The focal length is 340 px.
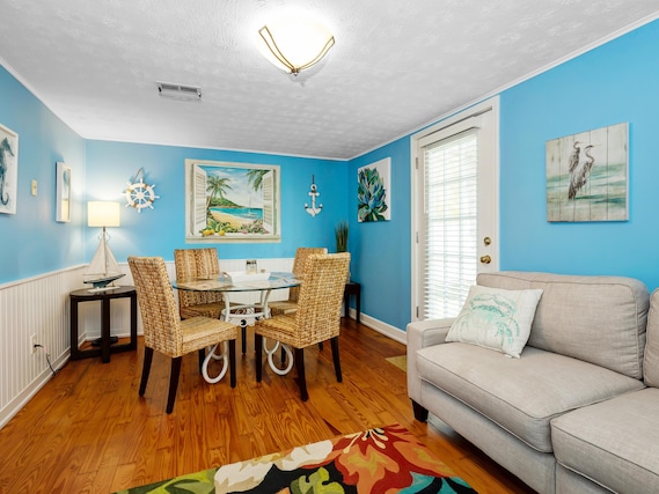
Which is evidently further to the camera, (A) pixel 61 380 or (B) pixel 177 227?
(B) pixel 177 227

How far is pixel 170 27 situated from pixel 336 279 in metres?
1.85

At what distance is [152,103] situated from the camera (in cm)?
284

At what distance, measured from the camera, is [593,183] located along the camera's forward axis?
2059mm

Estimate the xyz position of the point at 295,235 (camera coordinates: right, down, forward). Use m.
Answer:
(-0.48, -0.16, 4.80)

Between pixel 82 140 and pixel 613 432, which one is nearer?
pixel 613 432

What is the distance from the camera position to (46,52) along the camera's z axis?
2.03 meters

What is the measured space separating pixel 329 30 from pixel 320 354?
2733mm

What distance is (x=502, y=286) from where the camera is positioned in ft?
7.42

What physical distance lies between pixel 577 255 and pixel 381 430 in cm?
164

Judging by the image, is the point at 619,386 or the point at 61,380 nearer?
the point at 619,386

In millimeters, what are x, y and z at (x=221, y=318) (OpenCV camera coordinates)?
(-973, 647, 3042)

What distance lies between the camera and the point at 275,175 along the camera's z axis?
15.2 feet

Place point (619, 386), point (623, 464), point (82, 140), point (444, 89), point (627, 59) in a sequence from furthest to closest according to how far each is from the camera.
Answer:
1. point (82, 140)
2. point (444, 89)
3. point (627, 59)
4. point (619, 386)
5. point (623, 464)

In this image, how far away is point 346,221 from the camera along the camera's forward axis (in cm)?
503

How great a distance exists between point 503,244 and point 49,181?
3.76m

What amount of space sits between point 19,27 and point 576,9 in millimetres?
2898

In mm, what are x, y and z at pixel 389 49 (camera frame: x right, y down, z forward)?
(359, -1186, 2043)

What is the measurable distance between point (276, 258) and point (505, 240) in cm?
293

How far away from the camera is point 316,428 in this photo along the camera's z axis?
2.06 m

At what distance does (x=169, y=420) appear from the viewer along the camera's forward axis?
6.99ft

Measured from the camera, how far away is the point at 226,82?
8.10 ft

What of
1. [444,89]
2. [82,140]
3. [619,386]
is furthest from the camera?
[82,140]
